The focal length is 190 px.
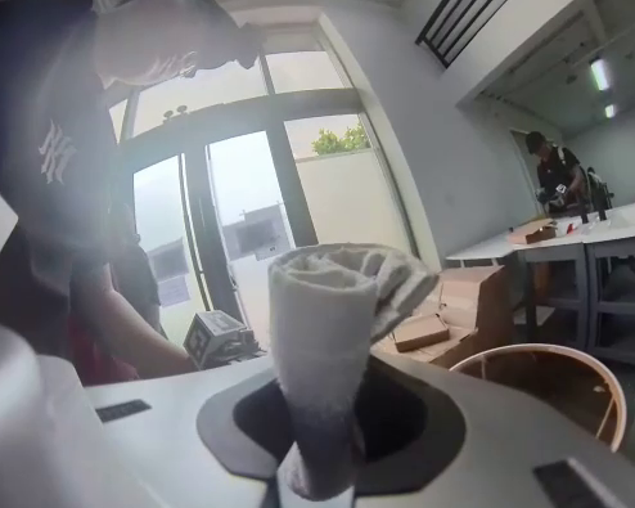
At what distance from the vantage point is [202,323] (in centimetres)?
28.2

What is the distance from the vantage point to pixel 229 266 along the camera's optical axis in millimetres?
1611

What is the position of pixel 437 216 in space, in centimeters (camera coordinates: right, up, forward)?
(104.6, 32.9, 150.8)

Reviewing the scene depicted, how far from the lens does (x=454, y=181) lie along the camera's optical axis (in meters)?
1.56

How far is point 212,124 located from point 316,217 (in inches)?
59.08

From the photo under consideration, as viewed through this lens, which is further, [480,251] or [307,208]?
[307,208]

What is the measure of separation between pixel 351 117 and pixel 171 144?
1.99 m

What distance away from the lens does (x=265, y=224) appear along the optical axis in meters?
1.68

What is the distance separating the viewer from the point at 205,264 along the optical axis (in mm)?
1582

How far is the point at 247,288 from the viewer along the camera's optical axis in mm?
1609

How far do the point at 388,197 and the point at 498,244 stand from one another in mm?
1094

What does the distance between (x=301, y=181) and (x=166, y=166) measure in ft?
4.68

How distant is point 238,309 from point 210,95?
2.36 meters

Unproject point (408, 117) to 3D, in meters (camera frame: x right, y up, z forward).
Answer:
(0.873, 1.350, 1.570)

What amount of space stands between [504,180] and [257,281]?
9.650ft

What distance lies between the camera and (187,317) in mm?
1531

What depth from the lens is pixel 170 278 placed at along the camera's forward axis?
1.55 m

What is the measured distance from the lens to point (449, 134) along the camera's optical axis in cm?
161.5

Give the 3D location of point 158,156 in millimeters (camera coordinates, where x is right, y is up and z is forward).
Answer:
(-1686, 1022, 1629)

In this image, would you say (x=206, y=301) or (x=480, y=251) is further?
(x=206, y=301)

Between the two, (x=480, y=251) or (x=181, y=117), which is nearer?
(x=480, y=251)
